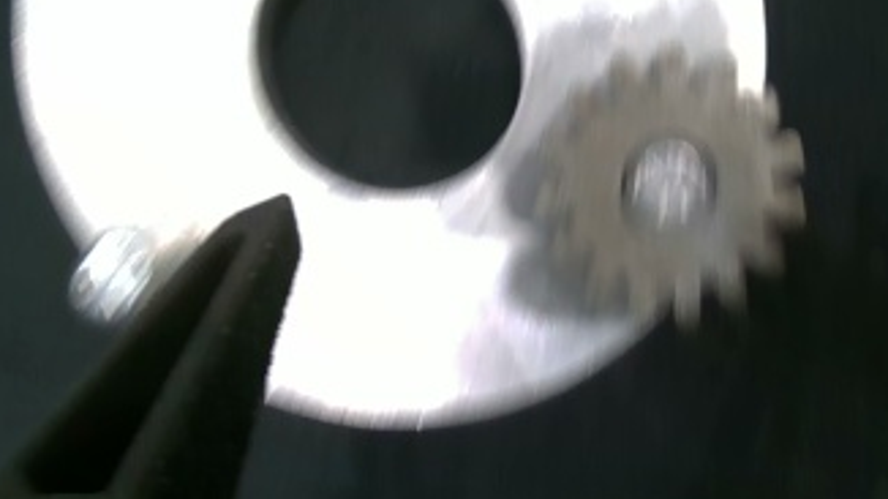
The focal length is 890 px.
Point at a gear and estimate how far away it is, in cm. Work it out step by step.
Pixel: (666, 194)
Endpoints: (574, 268), (775, 97)
Apparent size = sqrt((775 - 574)**2 + (268 - 97)**2) = 264 px
Actual size ~ 4.4 cm
Depth = focal length * actual size / apparent size = 890 * 4.4 / 264 = 14.8 cm
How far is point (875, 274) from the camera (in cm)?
17.3
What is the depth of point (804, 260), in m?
0.174
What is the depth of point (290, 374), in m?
0.182
